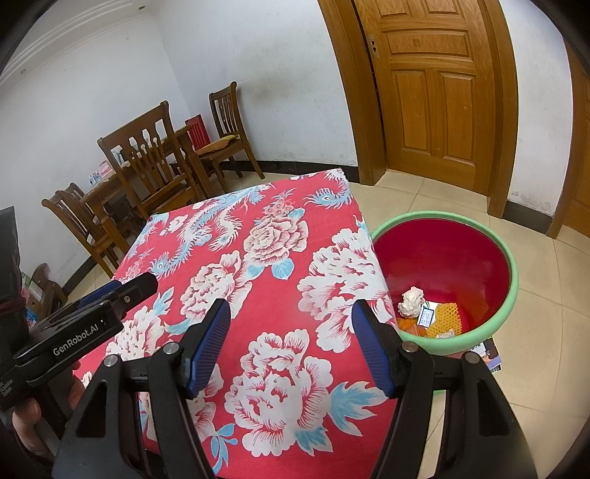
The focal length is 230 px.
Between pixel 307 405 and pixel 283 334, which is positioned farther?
pixel 283 334

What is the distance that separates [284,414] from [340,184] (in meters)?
0.41

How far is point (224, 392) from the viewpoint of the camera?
19.3cm

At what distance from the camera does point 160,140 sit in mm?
999

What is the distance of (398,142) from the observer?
4.368ft

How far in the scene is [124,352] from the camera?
25.4 centimetres

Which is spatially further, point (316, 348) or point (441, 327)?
point (441, 327)

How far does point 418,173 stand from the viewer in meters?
1.36

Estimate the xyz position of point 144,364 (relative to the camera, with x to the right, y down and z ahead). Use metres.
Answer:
(-0.056, 0.045, 0.062)

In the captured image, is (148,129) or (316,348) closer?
(316,348)

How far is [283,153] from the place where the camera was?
1.79 m

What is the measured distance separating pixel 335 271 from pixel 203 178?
4.617 feet

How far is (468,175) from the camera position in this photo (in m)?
1.08

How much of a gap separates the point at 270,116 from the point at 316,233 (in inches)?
63.31

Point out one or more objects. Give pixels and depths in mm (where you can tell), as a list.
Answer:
- green-rimmed bin (514, 291)
- crumpled white paper ball (413, 301): 425 mm
- booklet (492, 354)
- small card (428, 317): 416 mm
- orange foam net (448, 316)

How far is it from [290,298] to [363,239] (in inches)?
5.14

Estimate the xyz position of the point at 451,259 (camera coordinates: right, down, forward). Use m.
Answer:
(0.304, 0.029, 0.360)

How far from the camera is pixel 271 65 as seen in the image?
1.23 metres
